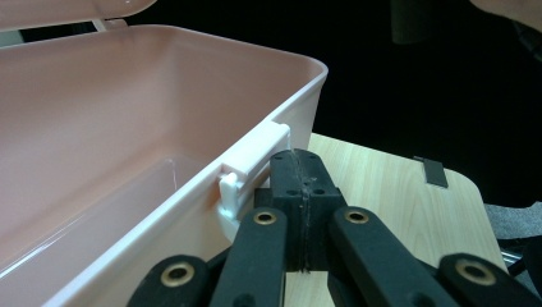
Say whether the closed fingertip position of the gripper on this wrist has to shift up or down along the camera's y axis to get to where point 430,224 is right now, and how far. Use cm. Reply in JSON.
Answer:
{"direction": "down", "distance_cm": 5.6}

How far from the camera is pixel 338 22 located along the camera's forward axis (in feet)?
2.294

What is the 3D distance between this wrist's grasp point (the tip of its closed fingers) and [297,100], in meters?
0.033

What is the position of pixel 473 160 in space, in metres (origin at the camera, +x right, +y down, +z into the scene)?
(0.550, 0.019, 0.747)

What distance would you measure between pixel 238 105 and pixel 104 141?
0.112 m

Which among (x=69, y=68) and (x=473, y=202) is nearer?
(x=69, y=68)

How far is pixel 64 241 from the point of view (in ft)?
0.649

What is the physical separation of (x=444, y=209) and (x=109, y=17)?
32.4cm

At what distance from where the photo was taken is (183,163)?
0.924 feet

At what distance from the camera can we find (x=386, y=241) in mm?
59

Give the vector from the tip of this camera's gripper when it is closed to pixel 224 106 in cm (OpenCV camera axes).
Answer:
(-5.0, -4.8, 12.6)

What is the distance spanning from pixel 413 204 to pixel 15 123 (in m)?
0.313

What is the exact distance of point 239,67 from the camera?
21.3cm

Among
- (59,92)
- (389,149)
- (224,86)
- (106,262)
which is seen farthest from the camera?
(389,149)

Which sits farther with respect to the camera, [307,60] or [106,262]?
[307,60]

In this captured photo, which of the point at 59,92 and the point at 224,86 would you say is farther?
the point at 224,86

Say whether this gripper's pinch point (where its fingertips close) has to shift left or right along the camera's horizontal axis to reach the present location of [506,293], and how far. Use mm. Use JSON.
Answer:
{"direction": "right", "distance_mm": 31}

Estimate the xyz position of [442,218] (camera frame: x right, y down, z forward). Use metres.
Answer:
(0.158, 0.059, 0.253)

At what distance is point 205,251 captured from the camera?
8.9cm

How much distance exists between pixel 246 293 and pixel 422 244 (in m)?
0.226

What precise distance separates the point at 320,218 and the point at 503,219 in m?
1.183

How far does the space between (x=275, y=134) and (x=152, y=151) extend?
212 millimetres

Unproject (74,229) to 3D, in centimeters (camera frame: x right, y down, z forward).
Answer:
(-14.7, 5.7, 20.6)

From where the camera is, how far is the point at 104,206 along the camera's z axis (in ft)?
0.743

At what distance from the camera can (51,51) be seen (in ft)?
0.557

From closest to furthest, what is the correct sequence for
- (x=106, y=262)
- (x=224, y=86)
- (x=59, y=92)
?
(x=106, y=262) → (x=59, y=92) → (x=224, y=86)

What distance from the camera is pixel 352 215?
69 mm
